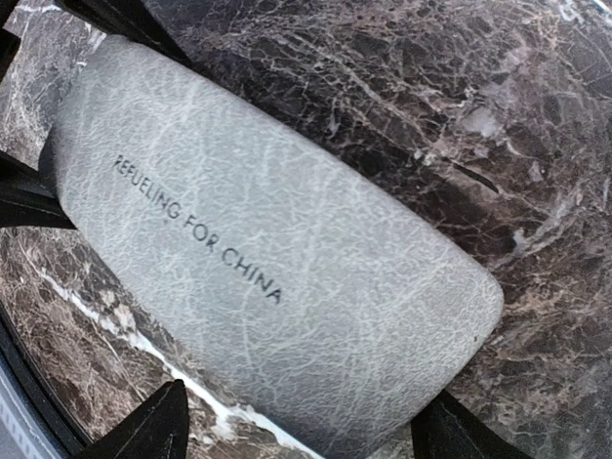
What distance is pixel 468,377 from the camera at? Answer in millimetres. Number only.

97

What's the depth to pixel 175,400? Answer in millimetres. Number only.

86

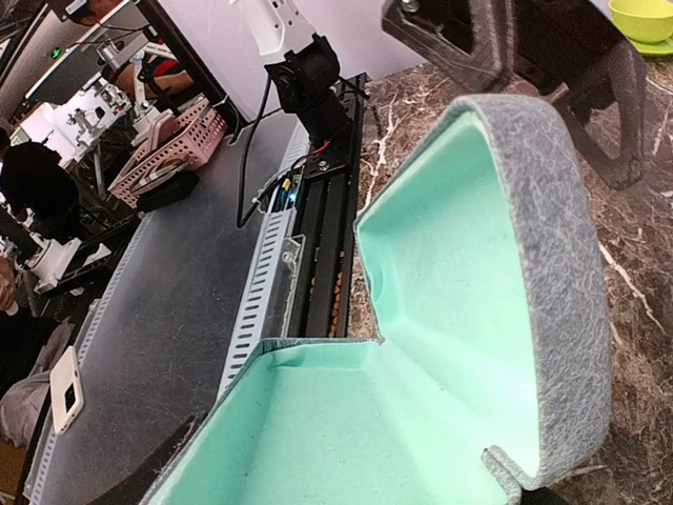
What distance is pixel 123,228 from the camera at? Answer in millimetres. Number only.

692

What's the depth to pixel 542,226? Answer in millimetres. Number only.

44

